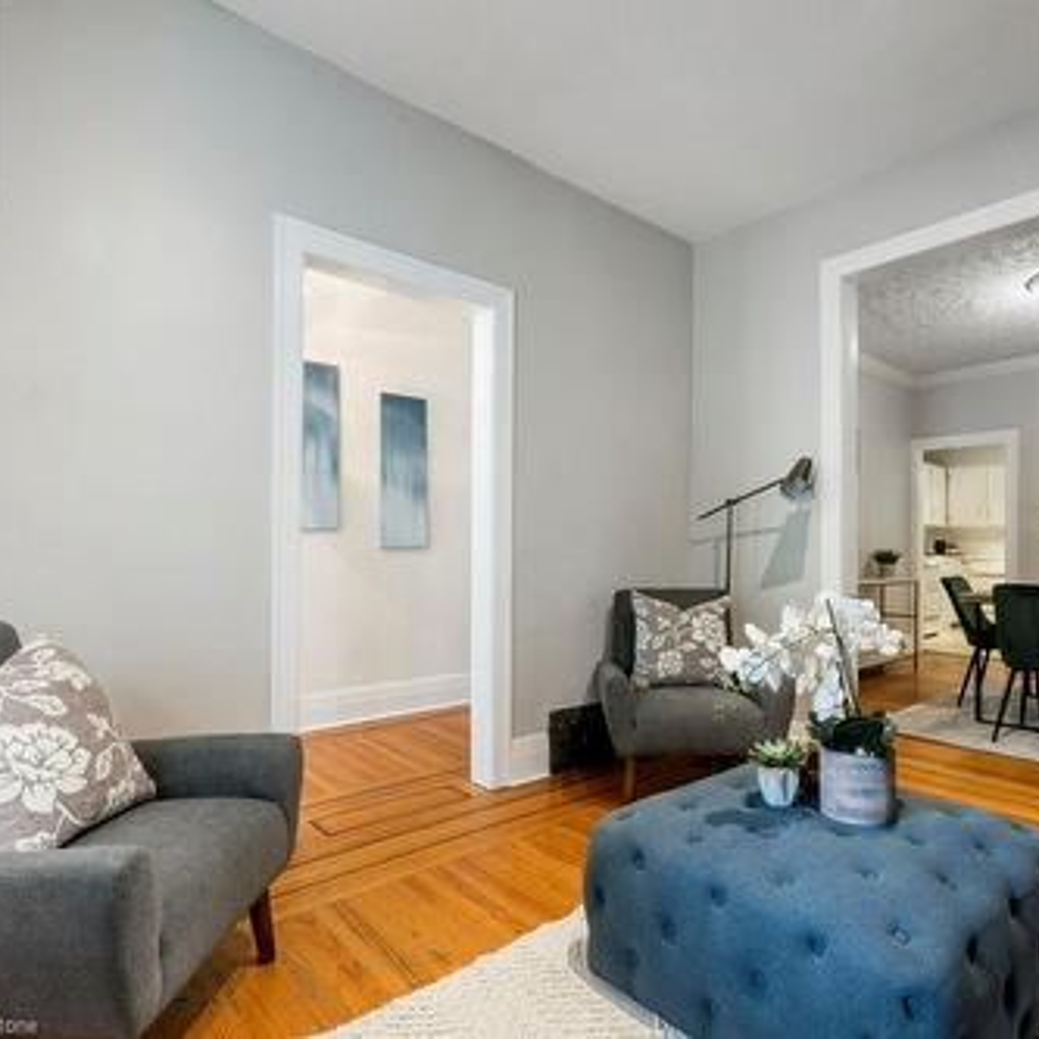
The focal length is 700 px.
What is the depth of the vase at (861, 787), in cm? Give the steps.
Edges: (857, 752), (857, 828)
Real size ≈ 17.4 cm
Size in pixels = 828 - 752 = 76 px
Depth = focal length × real size / size in pixels = 700 × 17.4 / 76 = 160.3 cm
